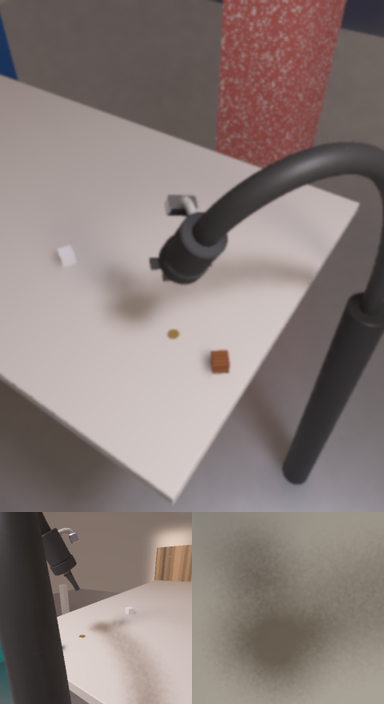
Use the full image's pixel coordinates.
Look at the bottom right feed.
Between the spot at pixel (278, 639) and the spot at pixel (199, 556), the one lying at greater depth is the spot at pixel (199, 556).
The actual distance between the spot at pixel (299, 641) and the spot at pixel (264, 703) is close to 6.9 centimetres.
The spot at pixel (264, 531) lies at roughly 38.3 centimetres from the camera.
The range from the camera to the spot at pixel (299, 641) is 32.9 centimetres.
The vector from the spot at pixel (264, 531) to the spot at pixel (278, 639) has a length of 13.0 centimetres.
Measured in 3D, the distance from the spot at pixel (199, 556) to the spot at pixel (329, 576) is 15.5 centimetres.
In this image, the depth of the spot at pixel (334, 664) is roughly 31.4 centimetres.
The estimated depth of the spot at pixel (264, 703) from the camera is 31.3 centimetres.
